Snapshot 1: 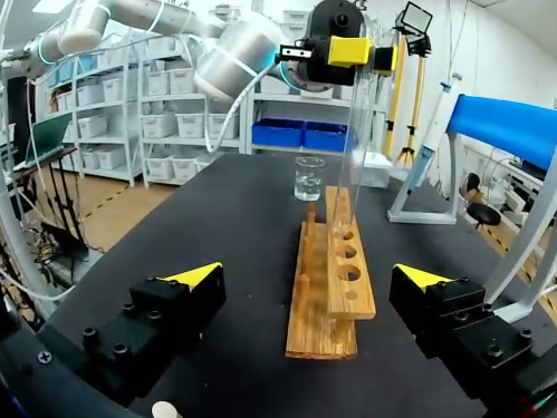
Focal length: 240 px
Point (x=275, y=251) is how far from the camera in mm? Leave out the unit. 352
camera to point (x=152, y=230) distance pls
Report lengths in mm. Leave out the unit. 379
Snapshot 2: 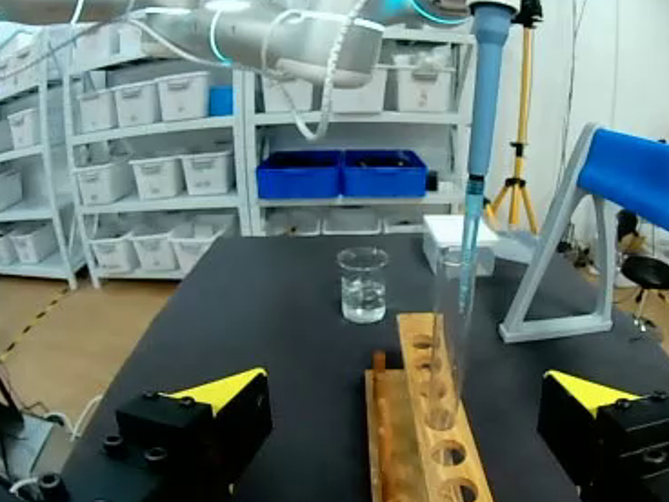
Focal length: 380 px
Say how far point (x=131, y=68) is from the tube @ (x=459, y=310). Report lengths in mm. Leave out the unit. 2707
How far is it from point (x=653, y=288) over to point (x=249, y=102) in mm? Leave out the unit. 2110
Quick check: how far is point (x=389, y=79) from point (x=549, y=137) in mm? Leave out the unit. 1246
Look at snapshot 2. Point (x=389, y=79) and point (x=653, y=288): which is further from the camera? point (x=389, y=79)
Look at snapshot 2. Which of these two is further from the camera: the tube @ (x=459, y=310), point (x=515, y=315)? point (x=515, y=315)
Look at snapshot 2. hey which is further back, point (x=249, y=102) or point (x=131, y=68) point (x=131, y=68)
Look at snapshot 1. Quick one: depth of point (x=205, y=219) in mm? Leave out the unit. 426
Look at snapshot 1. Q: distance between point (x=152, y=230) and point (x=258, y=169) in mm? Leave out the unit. 378
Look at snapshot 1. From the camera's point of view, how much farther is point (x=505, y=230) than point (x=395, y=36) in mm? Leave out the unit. 348
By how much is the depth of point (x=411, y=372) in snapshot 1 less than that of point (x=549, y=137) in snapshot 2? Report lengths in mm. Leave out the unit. 2047
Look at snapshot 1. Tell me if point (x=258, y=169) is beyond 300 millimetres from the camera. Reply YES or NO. YES
